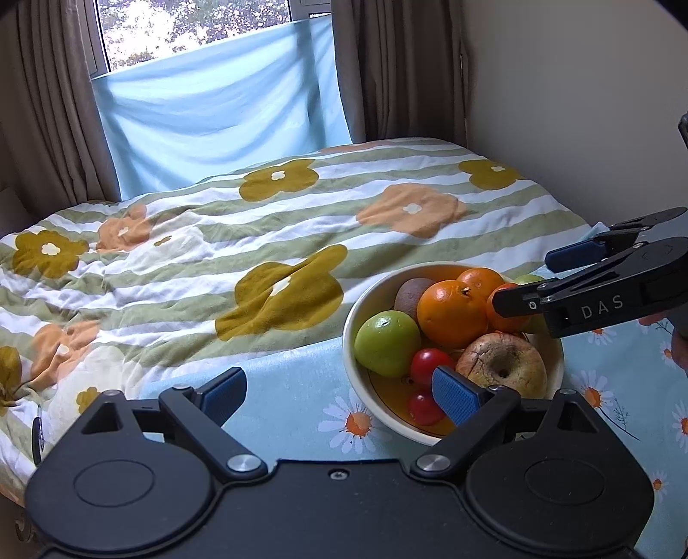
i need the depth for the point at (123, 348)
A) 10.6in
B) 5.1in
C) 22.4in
C)
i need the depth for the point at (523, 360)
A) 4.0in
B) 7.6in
B)
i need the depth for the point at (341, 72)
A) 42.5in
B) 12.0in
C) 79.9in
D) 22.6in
A)
